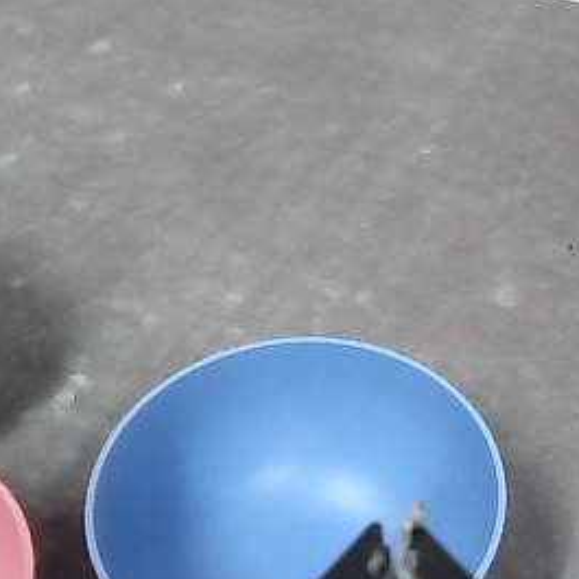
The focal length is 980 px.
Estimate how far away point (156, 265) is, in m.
0.542
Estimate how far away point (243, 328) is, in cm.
50.9
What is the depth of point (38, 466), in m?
0.447
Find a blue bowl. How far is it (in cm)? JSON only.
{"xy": [250, 468], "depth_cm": 42.0}
